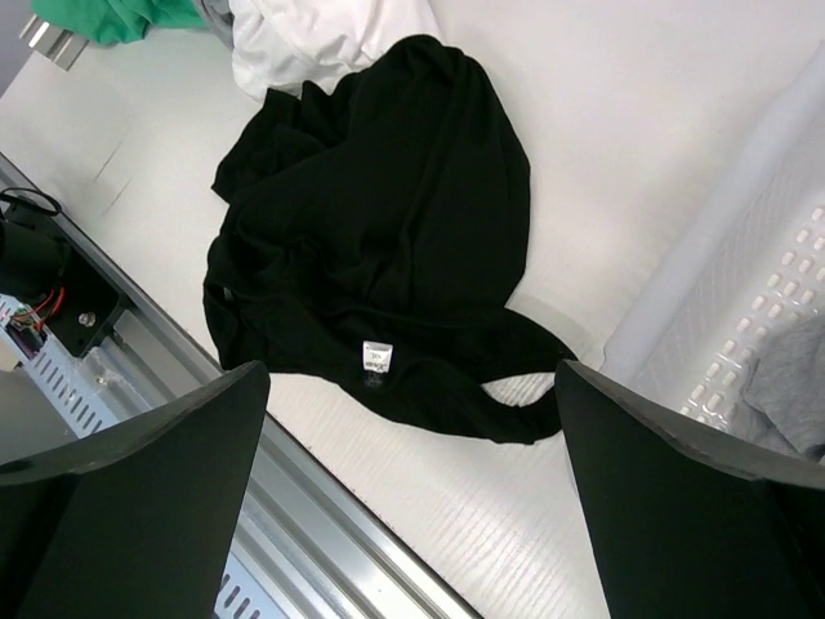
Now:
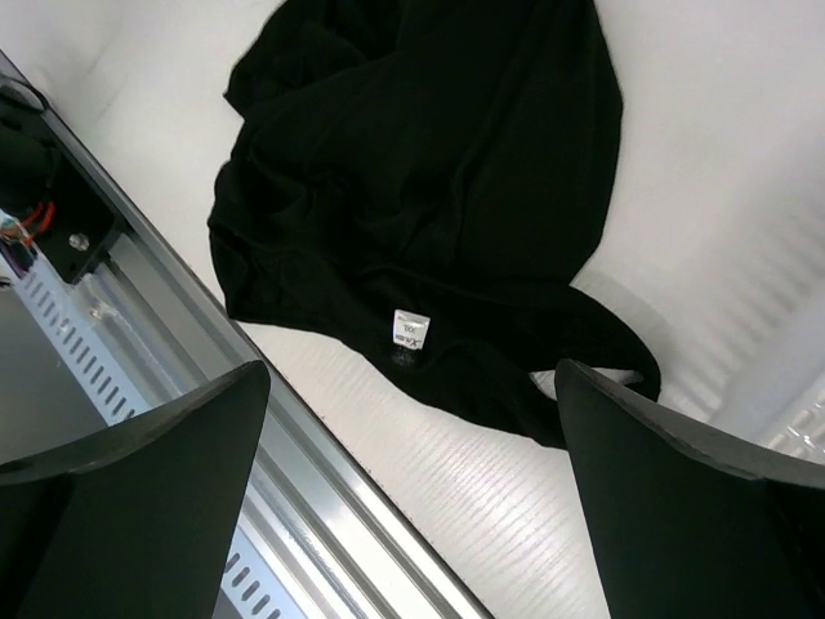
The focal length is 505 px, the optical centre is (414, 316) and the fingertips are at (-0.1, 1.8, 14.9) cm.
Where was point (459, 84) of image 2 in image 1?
[397, 161]
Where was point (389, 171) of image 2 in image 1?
[349, 231]
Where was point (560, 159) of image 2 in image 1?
[482, 210]
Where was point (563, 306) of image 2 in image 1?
[502, 325]
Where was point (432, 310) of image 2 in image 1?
[394, 339]
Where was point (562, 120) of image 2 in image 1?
[481, 181]
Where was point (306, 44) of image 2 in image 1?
[277, 141]
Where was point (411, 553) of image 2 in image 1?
[398, 562]
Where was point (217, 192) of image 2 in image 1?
[210, 261]
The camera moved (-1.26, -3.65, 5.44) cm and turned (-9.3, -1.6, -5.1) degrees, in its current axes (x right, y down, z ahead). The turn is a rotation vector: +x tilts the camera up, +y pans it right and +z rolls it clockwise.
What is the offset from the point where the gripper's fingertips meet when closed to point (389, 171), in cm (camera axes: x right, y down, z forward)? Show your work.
Match in image 1: (349, 231)
Lens distortion: small
With the camera's turn undone = (349, 231) rotated by (9.3, 1.6, 5.1) degrees = (373, 139)
Disparity in y = 139 - 171 = -32 px
Pixels from centre = 139 - 316 = -177 px
Depth = (focal length * move down - pixels from centre * move ahead) / disparity = (505 * (-3.65) - (-177) * 5.44) / (-32) = (-1843.25 - (-962.88)) / (-32) = -880.37 / (-32) = 27.5 cm
Right of the camera = (x - centre x) * depth / focal length = (389 - 414) * 27.5 / 505 = -1.4 cm
Down from the camera = (y - centre y) * depth / focal length = (171 - 316) * 27.5 / 505 = -7.9 cm
From the fingertips = (right, down, depth) - fingertips = (-1.4, -7.9, 27.5) - (-0.1, 1.8, 14.9) = (-1.3, -9.7, 12.6) cm
Is that point where the fingertips would close? no
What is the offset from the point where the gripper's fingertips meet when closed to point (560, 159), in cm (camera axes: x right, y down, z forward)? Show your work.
Match in image 1: (482, 210)
Lens distortion: small
With the camera's turn undone = (482, 210) rotated by (9.3, 1.6, 5.1) degrees = (514, 128)
Disparity in x = 514 - 560 = -46 px
Pixels from centre = 514 - 414 = 100 px
Depth = (focal length * move right - pixels from centre * move ahead) / disparity = (505 * (-1.26) - 100 * 5.44) / (-46) = (-636.3 - 544) / (-46) = -1180.3 / (-46) = 25.7 cm
Right of the camera = (x - centre x) * depth / focal length = (560 - 414) * 25.7 / 505 = 7.4 cm
Down from the camera = (y - centre y) * depth / focal length = (159 - 316) * 25.7 / 505 = -8.0 cm
From the fingertips = (right, down, depth) - fingertips = (7.4, -8.0, 25.7) - (-0.1, 1.8, 14.9) = (7.5, -9.8, 10.8) cm
Is that point where the fingertips would close? no
